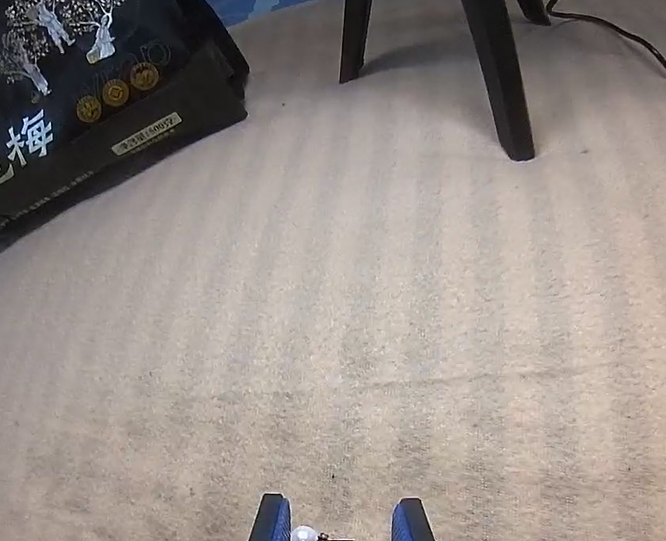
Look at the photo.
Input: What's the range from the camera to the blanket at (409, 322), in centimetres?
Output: Approx. 15.9 centimetres.
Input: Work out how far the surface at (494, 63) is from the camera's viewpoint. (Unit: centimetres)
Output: Approx. 18.4 centimetres.
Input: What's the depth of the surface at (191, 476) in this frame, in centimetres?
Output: Approx. 15.0 centimetres.
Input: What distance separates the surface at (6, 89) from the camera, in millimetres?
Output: Approx. 243 millimetres.
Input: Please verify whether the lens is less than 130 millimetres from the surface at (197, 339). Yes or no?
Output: No.
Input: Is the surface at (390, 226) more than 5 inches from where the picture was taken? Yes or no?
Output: Yes.
